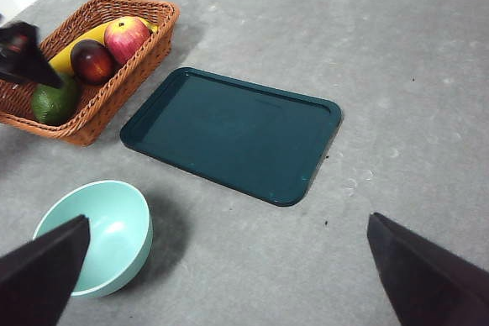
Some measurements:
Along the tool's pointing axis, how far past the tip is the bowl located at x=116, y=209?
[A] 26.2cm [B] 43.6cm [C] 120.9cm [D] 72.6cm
[A] 26.2cm
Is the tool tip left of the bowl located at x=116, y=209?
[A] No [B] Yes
[A] No
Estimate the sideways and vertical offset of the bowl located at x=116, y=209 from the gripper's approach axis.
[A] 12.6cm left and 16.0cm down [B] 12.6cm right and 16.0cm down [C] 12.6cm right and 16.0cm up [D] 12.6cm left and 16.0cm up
[A] 12.6cm left and 16.0cm down
